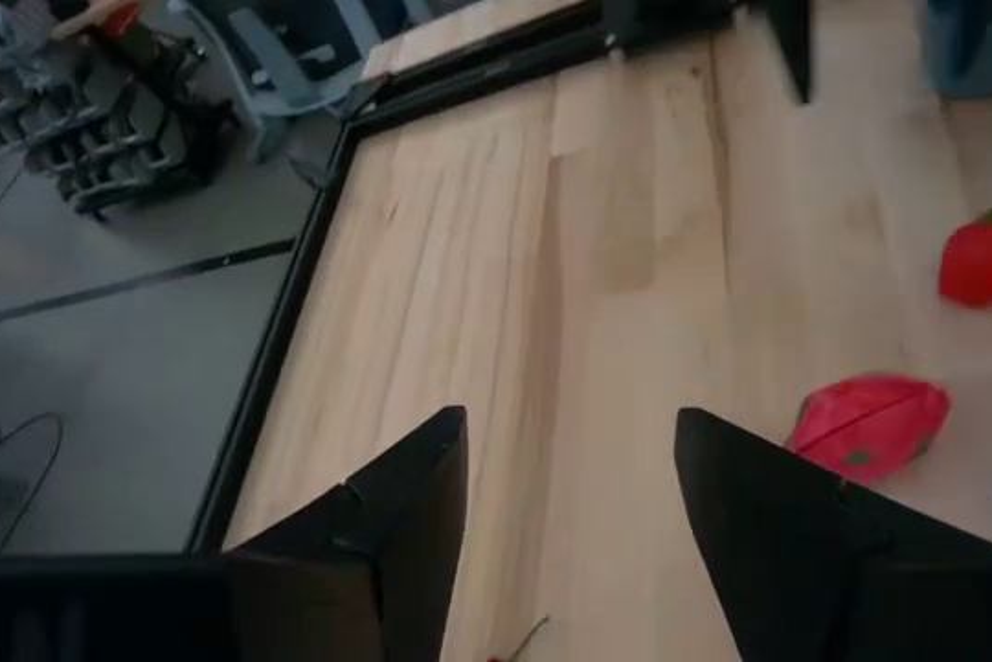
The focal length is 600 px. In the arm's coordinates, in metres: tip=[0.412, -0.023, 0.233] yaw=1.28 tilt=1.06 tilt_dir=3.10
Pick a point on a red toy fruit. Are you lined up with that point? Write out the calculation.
Red toy fruit: at (991, 256)
Where the gripper would land if it went straight down: (750, 656)
Offset right in the image ≈ 0.159 m
Offset up in the image ≈ 0.158 m
Image right, in the arm's axes = (cos(yaw), sin(yaw)) = (cos(1.28), sin(1.28)) = (0.287, 0.958)
Image up, in the arm's axes = (-sin(yaw), cos(yaw)) = (-0.958, 0.287)
Move = offset right × image right + offset up × image up = 0.159 × (0.287, 0.958) + 0.158 × (-0.958, 0.287) = (-0.106, 0.198) m
New position = tip + move = (0.412, -0.023) + (-0.106, 0.198) = (0.306, 0.175) m
Length of the move = √((-0.106)² + 0.198²) = 0.225 m
Lined up (within 0.02 m)? 0.225 ≥ 0.02, so no
